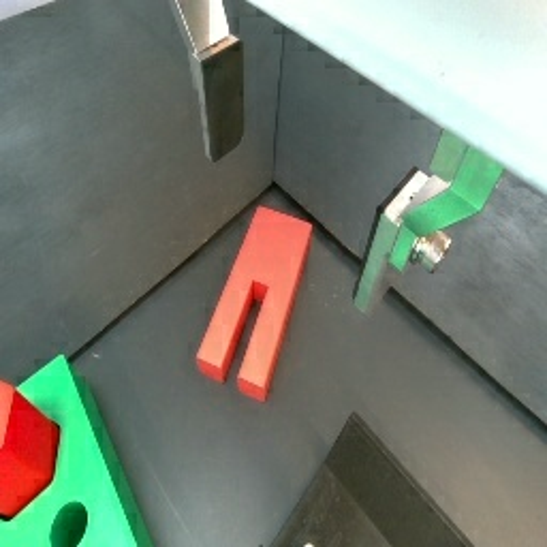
Now determine: the surface at x=349, y=511 or the surface at x=178, y=122, which is farther from the camera?
[A] the surface at x=349, y=511
[B] the surface at x=178, y=122
B

Quick one: depth of the surface at x=313, y=90?
[A] 39.0 cm
[B] 19.7 cm
A

From the surface at x=313, y=90, how far is the surface at x=349, y=511?
[A] 32.7 cm
[B] 22.7 cm
[C] 15.7 cm
A

